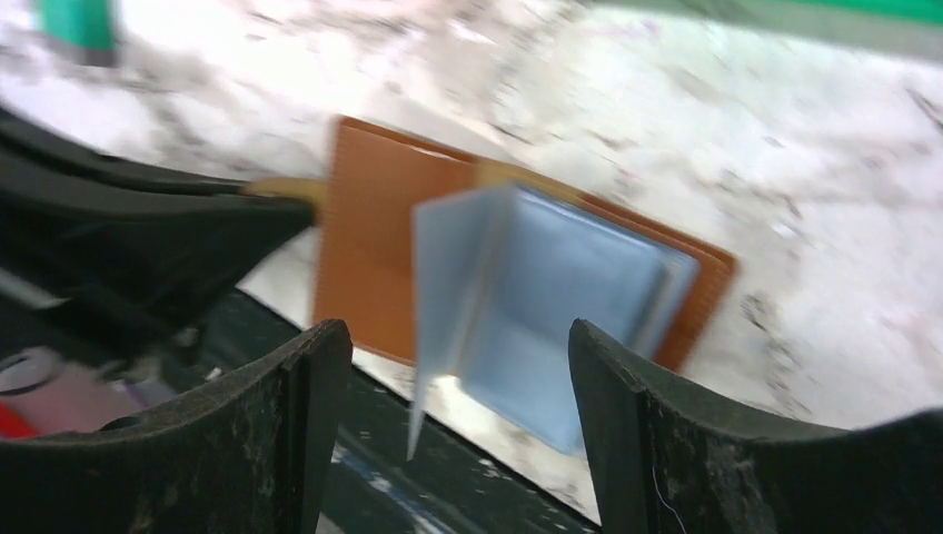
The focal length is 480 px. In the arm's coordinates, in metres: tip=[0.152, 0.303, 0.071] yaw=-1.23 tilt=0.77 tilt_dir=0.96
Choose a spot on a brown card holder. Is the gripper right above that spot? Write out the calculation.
Brown card holder: pixel (394, 171)
Going straight down, the gripper lands at: (521, 289)
Error right in the image ≈ -0.049 m
Error up in the image ≈ 0.045 m
Image right, in the arm's axes = (cos(yaw), sin(yaw)) = (cos(-1.23), sin(-1.23)) = (0.334, -0.942)
Image up, in the arm's axes = (-sin(yaw), cos(yaw)) = (0.942, 0.334)
Move = error right * image right + error up * image up = -0.049 * (0.334, -0.942) + 0.045 * (0.942, 0.334) = (0.026, 0.061) m
New position = tip + move = (0.152, 0.303) + (0.026, 0.061) = (0.178, 0.364) m
Distance to move = sqrt(0.026^2 + 0.061^2) = 0.066 m
Lined up (within 0.02 m)? 0.066 >= 0.02, so no
